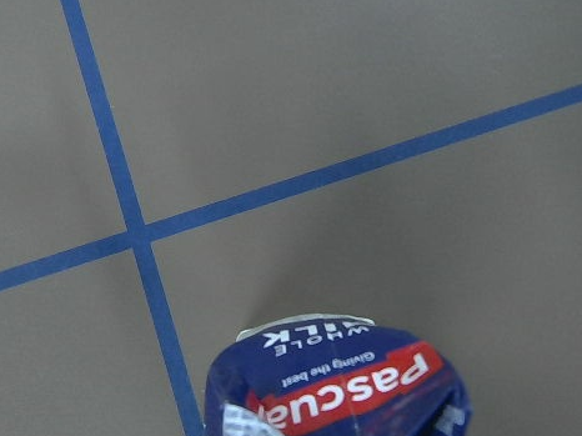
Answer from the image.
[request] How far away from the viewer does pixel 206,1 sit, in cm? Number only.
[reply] 33.6
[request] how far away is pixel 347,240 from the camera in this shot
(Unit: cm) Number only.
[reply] 31.9
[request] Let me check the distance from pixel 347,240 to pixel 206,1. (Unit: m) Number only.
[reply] 0.161
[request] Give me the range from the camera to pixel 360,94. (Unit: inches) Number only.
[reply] 13.0
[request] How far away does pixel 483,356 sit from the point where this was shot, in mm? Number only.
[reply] 312
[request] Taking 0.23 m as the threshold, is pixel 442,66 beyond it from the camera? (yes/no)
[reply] yes
